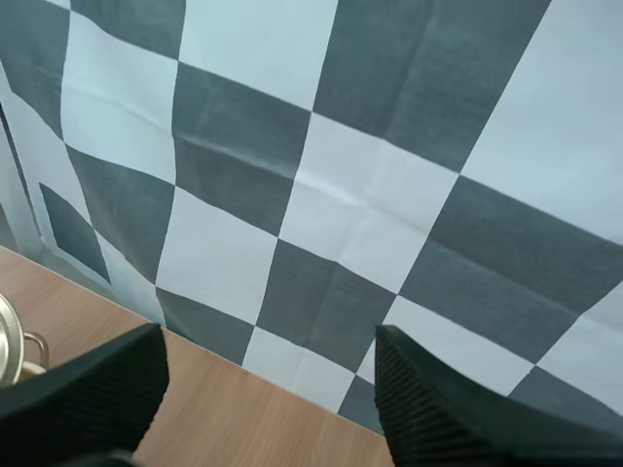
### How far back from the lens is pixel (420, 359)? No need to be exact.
3 inches

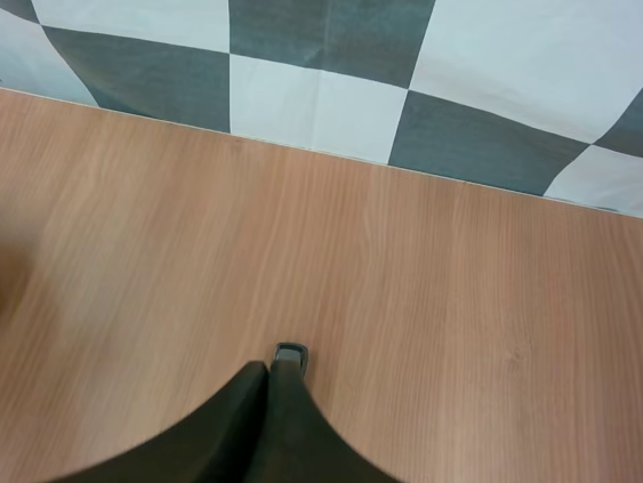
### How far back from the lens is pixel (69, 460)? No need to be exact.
12 inches

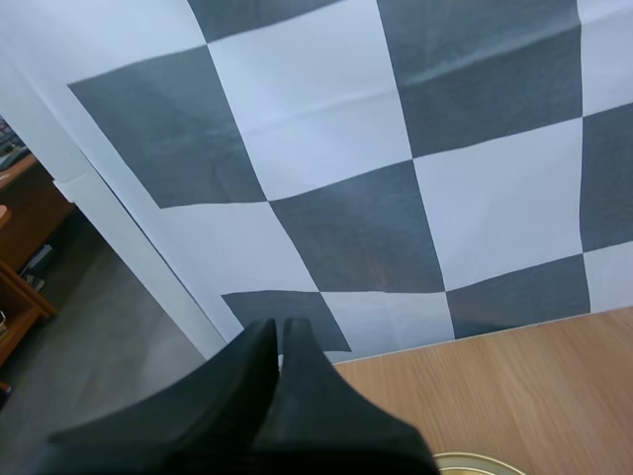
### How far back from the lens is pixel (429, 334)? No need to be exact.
20 inches

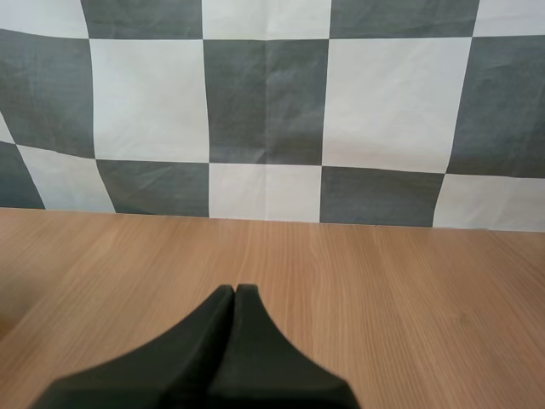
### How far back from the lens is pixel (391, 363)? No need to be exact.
10 inches

